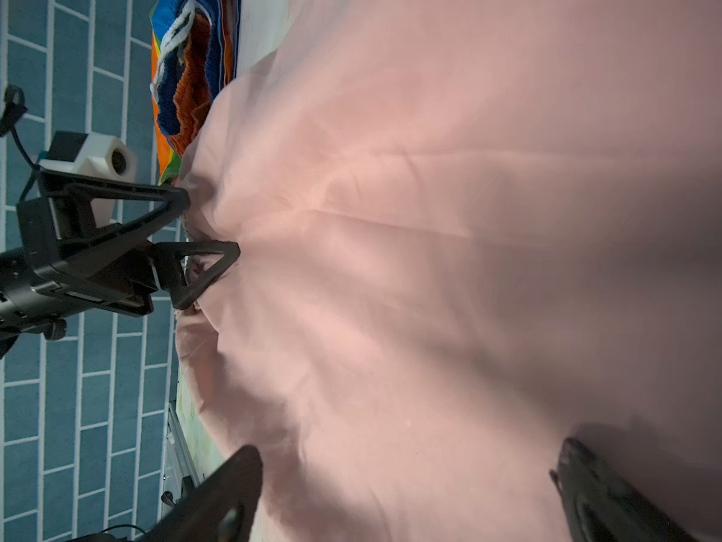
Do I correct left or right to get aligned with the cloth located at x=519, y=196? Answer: Right.
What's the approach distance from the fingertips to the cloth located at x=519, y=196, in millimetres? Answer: 41 mm.
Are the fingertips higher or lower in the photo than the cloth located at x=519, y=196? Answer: Lower.
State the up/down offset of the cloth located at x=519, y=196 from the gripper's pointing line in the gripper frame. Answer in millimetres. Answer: Up 65 mm.
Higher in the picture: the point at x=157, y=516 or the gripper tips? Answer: The gripper tips.
